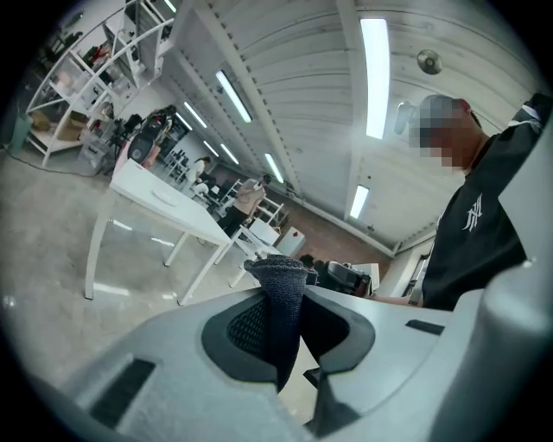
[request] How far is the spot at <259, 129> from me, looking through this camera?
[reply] About 3.35 m.
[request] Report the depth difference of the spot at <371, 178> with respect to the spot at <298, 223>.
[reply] About -2.77 m.
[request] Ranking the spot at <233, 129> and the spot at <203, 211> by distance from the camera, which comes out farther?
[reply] The spot at <233, 129>.
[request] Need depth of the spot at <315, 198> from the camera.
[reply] About 4.90 m.
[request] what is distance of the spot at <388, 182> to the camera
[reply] About 2.05 m.
